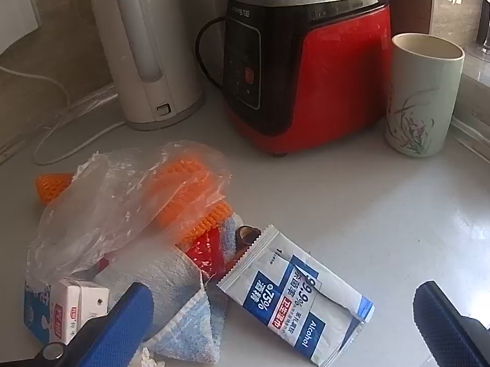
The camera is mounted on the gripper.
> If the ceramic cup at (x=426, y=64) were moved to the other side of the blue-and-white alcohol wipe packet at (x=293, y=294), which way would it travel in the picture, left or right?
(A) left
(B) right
A
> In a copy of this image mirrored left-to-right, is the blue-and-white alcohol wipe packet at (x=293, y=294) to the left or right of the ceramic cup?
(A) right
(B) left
A
